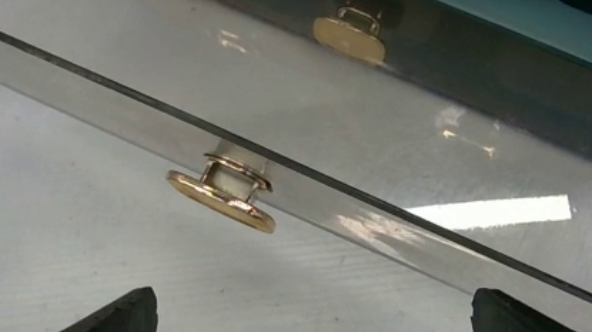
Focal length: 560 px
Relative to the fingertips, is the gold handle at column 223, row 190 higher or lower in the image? The gold handle at column 223, row 190 is higher in the image.
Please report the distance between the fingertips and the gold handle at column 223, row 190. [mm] The fingertips are 60 mm from the gold handle at column 223, row 190.
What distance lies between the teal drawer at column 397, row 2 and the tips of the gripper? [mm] The fingertips are 171 mm from the teal drawer at column 397, row 2.
